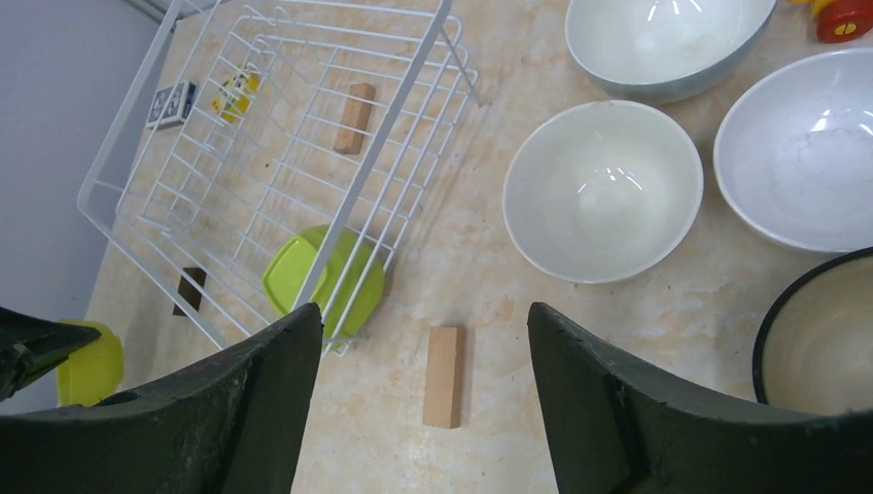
In photo terms, if a rope tied to the white bowl at (604,177) is pulled rightwards, does the white bowl at (604,177) move away from the centre or toward the centre? Answer: away from the centre
Where would you grab the beige bowl at (813,344), its left or right side, to pull it in toward the middle of the image? Answer: left
